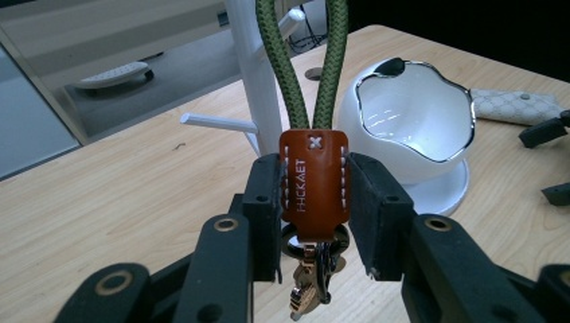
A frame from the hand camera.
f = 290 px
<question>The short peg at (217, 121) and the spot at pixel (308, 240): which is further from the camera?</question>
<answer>The short peg at (217, 121).</answer>
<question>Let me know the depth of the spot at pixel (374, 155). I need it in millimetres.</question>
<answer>265 mm.</answer>
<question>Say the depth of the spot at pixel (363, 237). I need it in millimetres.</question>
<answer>87 mm.</answer>
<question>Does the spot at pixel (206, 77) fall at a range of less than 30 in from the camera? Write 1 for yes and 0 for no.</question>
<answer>0</answer>
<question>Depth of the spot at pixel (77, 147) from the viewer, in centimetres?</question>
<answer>135.2 cm.</answer>
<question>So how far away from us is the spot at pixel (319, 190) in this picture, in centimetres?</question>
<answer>9.4 cm.</answer>
